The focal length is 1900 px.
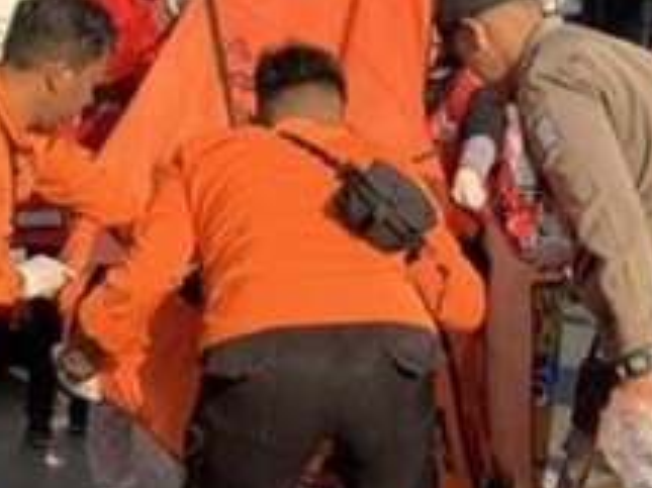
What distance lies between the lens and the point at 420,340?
12.2 ft

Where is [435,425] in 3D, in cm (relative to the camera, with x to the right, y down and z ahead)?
(23, 38, 396)

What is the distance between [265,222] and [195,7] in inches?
58.6

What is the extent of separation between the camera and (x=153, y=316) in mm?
4059

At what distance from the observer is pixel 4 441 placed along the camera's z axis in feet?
24.5

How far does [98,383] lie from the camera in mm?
4276

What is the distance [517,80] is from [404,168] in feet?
1.37

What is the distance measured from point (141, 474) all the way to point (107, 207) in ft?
8.12

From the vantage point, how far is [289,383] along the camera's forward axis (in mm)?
3610

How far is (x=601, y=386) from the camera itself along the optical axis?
12.6ft

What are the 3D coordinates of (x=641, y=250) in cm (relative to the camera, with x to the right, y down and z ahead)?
(62, 1, 367)

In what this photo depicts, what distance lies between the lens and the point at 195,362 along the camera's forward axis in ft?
13.8

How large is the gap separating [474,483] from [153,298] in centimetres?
94

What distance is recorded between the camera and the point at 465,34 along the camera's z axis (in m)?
4.03

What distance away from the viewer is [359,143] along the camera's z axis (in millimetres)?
3888

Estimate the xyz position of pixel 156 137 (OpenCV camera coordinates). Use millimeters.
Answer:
(-442, -278, 5039)

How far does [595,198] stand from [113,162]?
1.65 m

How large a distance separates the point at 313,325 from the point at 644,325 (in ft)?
2.10
